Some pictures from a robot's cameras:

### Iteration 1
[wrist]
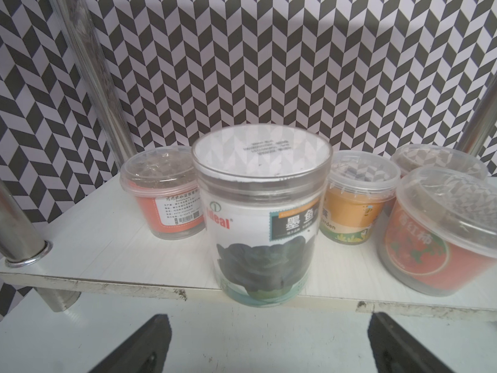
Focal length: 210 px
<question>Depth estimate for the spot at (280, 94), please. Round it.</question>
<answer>The depth is 40 centimetres.</answer>
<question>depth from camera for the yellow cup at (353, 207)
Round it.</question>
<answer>About 20 centimetres from the camera.</answer>
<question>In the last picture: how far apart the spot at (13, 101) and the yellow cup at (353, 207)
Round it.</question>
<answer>43 centimetres or so.</answer>
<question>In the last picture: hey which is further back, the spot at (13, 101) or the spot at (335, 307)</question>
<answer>Looks like the spot at (13, 101).</answer>

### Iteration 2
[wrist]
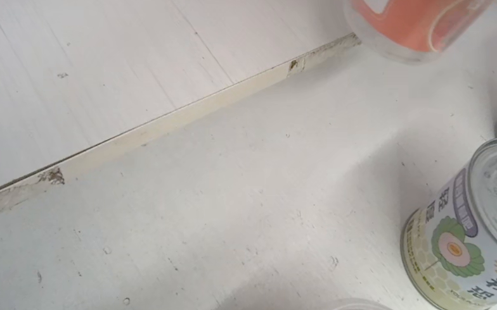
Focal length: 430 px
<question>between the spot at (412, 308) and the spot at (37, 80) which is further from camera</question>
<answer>The spot at (412, 308) is more distant.</answer>
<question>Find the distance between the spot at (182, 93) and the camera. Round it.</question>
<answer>It's about 23 centimetres away.</answer>
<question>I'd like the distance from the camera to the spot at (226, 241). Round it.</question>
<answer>It's roughly 26 centimetres from the lens.</answer>
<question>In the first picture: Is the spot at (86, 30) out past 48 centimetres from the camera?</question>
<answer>No</answer>
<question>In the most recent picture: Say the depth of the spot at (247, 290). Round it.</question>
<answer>The camera is 25 centimetres from the spot at (247, 290).</answer>
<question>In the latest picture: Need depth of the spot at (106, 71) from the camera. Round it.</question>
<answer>It's roughly 23 centimetres from the lens.</answer>
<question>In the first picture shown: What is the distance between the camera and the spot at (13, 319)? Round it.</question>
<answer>That's 22 centimetres.</answer>
